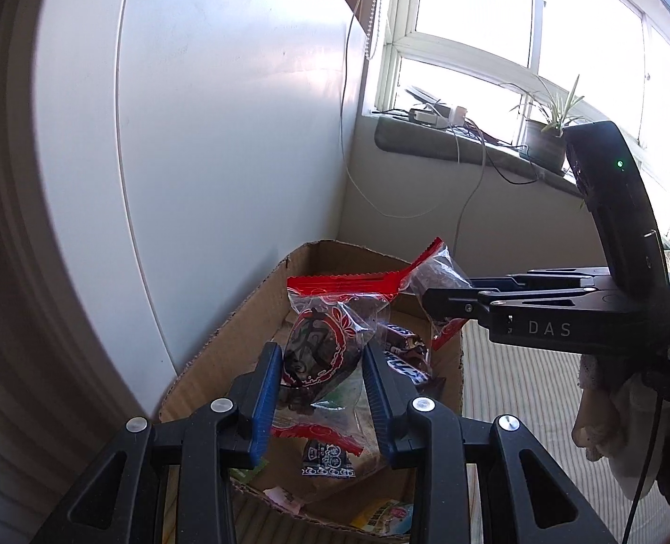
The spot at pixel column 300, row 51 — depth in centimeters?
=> I'd estimate 22.0 centimeters.
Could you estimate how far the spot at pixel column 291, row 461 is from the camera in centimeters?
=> About 16.9 centimeters.
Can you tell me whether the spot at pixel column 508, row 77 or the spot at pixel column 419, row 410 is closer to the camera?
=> The closer one is the spot at pixel column 419, row 410.
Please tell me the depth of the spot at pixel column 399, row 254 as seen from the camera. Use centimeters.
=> Roughly 74.1 centimeters.
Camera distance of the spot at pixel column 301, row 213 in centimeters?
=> 38.1 centimeters from the camera.
